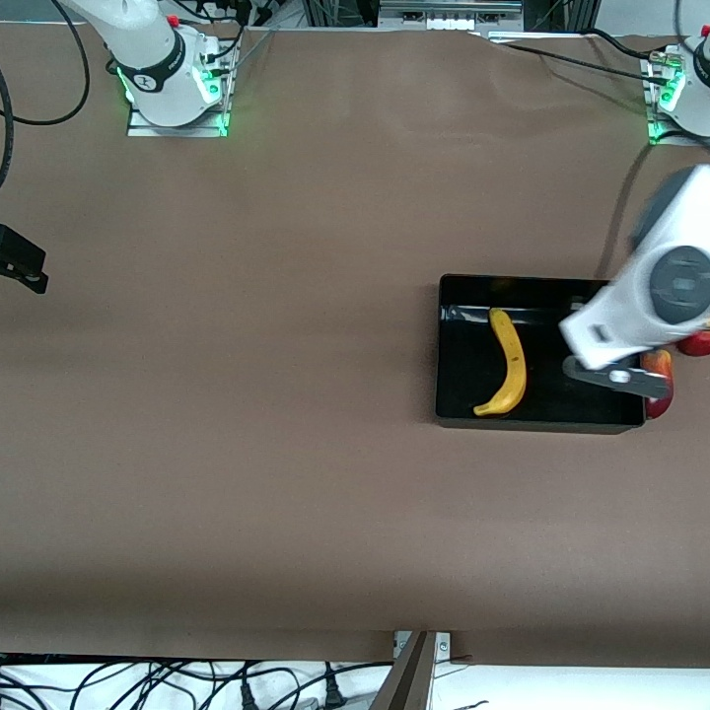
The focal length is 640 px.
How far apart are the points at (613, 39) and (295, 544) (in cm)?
115.5
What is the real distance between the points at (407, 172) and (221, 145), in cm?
36.6
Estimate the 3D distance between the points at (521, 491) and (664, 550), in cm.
23.8
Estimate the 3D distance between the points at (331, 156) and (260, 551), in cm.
73.4
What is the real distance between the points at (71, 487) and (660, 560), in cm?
94.4
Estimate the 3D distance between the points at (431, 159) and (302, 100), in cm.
29.6
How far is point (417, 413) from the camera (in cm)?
107.9
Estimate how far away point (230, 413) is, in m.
1.078
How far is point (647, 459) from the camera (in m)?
1.053
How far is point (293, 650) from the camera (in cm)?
96.3
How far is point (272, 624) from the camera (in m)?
0.973
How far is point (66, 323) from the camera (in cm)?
113.0
